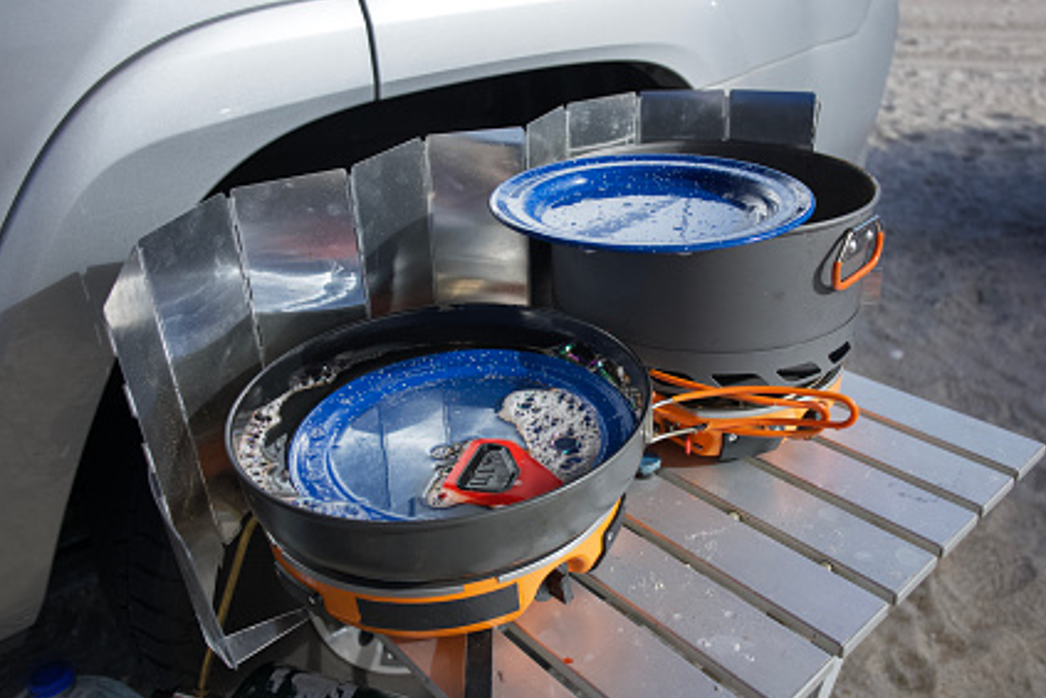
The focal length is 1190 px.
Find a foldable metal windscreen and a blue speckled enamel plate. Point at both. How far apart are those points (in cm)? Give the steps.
Foldable metal windscreen: pixel (347, 275), depth ≈ 89.5 cm
Blue speckled enamel plate: pixel (424, 419), depth ≈ 81.6 cm
Difference in the image plane ≈ 12.3 cm
Depth difference = 89.5 - 81.6 = 7.9 cm
Total distance = √(difference in the image plane² + depth difference²) = √(12.3² + 7.9²) = 14.6 cm
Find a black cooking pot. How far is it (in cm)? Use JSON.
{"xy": [453, 533], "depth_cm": 65.1}
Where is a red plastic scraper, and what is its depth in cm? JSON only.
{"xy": [488, 476], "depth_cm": 73.9}
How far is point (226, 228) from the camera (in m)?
0.801
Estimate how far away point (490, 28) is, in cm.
89.3
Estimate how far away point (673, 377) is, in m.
0.849
